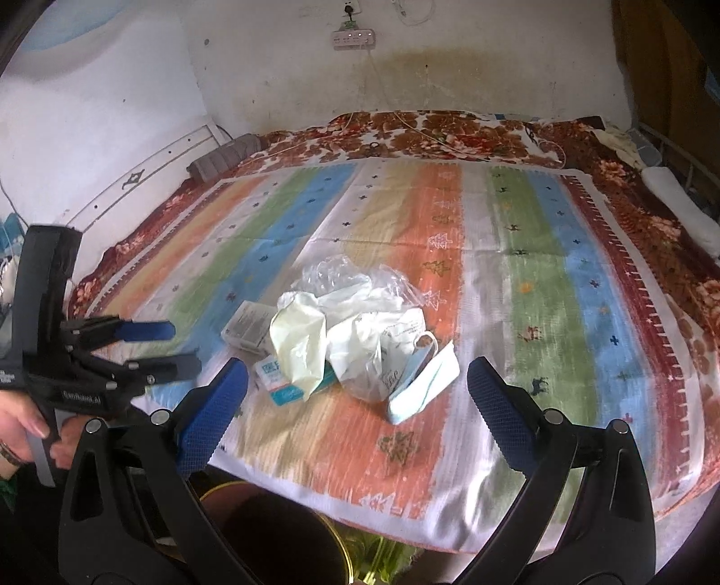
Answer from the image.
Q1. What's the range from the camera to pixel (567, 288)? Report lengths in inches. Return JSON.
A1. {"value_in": 13.2}

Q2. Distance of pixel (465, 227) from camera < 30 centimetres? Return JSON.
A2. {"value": false}

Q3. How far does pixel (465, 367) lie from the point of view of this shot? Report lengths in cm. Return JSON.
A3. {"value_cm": 29.5}

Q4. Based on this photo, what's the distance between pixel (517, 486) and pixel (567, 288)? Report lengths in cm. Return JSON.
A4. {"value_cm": 29.6}

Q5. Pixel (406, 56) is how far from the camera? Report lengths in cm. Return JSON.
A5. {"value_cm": 81.5}

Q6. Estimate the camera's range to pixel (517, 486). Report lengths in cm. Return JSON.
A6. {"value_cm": 18.4}

